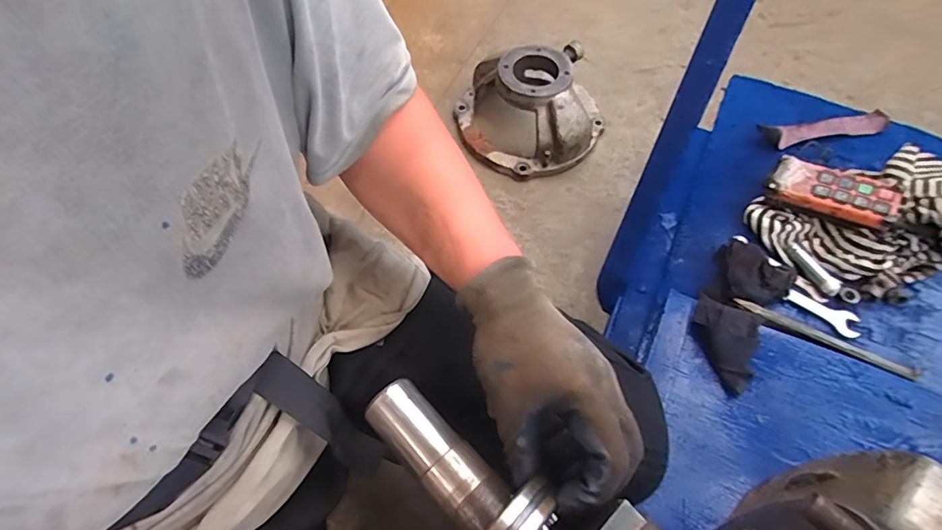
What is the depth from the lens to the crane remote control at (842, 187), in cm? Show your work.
Edges: (769, 174), (898, 210)
True size across the view ≈ 19.5 cm
Apparent size = √((898 − 769)² + (210 − 174)²) = 134 px
Focal length ≈ 490 px
Depth = focal length × true size ÷ apparent size = 490 × 19.5 ÷ 134 = 71.3 cm
